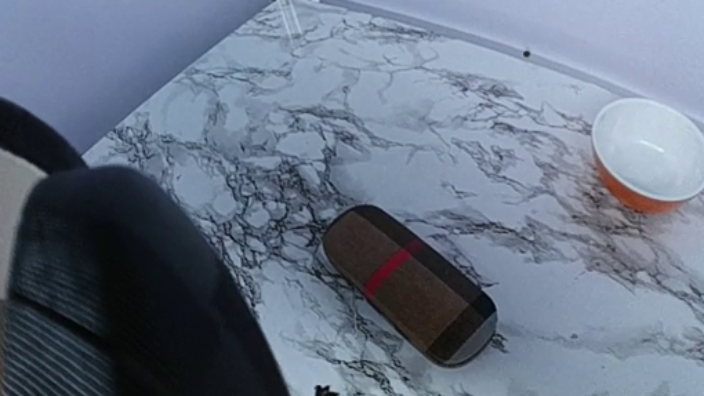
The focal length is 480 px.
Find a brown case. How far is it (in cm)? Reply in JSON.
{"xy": [434, 304], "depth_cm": 31.4}
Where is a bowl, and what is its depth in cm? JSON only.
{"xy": [650, 152], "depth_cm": 34.7}
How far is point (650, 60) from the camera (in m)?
0.403
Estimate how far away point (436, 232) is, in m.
0.394
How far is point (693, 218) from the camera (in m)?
0.317
